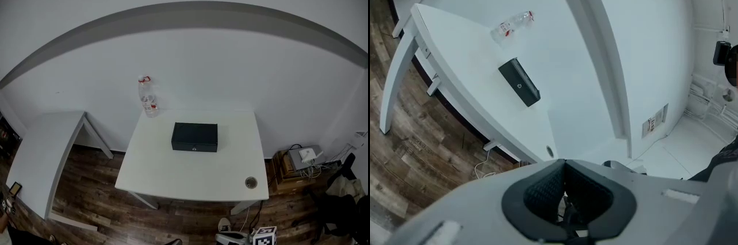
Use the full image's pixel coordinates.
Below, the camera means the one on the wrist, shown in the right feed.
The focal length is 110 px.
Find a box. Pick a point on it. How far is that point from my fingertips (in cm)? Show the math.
Where the fingertips would meet: at (569, 158), depth ≈ 11.0 cm
Box: at (519, 81), depth ≈ 48.1 cm
Forward = object depth - fingertip depth = 48.1 - 11.0 = 37.1 cm
Right of the fingertips ≈ -20.1 cm
Down from the fingertips ≈ -17.3 cm
Distance = sqrt(forward^2 + right^2 + down^2) = sqrt(37.1^2 + (-20.1)^2 + (-17.3)^2) = 45.6 cm
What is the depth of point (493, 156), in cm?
97.6
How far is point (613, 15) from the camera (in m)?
0.57
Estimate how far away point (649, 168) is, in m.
1.41
